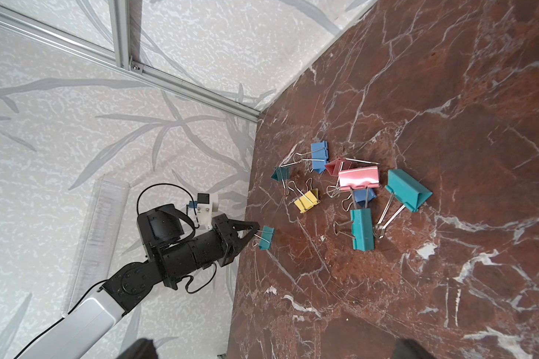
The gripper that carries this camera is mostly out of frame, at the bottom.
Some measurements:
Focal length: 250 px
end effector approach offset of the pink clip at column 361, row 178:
252 millimetres
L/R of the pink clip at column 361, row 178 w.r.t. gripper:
right
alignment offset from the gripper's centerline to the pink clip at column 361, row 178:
right by 116 millimetres / down by 30 millimetres
